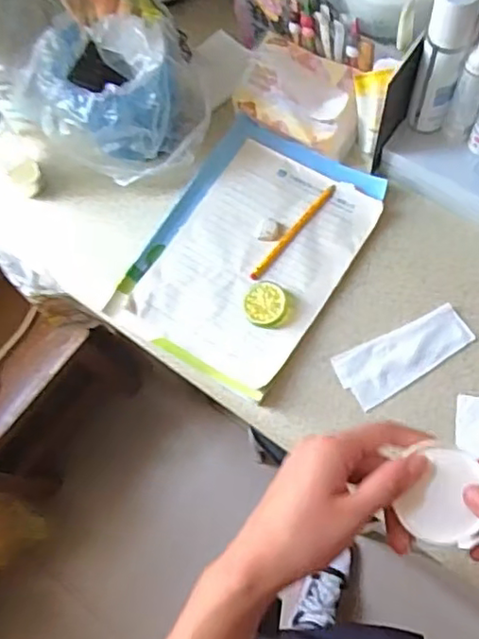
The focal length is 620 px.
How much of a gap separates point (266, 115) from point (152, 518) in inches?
38.97

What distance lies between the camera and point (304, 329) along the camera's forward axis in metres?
0.659

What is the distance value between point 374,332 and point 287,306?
0.312ft

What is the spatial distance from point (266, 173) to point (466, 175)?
0.219m

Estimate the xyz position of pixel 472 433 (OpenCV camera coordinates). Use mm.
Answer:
(227, 110, 610)

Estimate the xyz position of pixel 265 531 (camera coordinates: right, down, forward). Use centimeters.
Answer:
(1.6, 12.8, 38.4)

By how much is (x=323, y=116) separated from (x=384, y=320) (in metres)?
0.234

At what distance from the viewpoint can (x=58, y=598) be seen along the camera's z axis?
4.431ft

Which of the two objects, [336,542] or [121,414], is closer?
[336,542]

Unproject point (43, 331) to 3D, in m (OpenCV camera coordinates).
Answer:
(-0.330, 0.019, 1.063)

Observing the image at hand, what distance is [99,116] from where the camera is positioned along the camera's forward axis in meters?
0.632

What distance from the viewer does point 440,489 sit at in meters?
0.401

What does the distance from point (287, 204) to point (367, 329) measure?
16.9 cm

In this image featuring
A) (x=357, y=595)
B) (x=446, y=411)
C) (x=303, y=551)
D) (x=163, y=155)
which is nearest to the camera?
(x=303, y=551)

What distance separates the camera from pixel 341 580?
122.8cm

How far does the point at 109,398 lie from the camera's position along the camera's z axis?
135.1cm

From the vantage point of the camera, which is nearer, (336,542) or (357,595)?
(336,542)

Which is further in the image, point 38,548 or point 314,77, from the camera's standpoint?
point 38,548

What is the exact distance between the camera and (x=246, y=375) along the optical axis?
631mm

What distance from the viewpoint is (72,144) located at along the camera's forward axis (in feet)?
2.172

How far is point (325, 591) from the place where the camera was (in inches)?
47.51

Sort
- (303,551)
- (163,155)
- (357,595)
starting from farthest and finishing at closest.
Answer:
(357,595) → (163,155) → (303,551)

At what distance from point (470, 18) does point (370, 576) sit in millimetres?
1073
